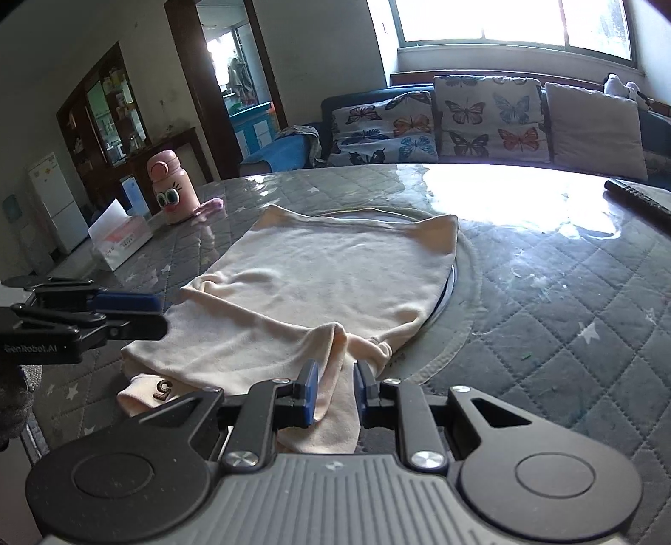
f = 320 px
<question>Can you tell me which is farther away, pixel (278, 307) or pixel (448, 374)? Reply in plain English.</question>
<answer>It would be pixel (278, 307).</answer>
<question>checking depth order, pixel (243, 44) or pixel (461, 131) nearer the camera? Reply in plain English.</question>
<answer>Pixel (461, 131) sits closer.</answer>
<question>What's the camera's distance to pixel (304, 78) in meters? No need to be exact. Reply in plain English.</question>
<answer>Around 1.9 m.</answer>
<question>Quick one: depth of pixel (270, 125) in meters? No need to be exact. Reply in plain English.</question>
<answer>About 3.6 m.</answer>
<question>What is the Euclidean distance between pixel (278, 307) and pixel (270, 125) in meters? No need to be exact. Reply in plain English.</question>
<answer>~3.8 m</answer>
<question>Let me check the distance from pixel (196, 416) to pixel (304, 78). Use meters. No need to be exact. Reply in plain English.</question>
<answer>It's about 2.3 m.</answer>
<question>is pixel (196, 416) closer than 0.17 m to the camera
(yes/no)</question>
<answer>yes</answer>
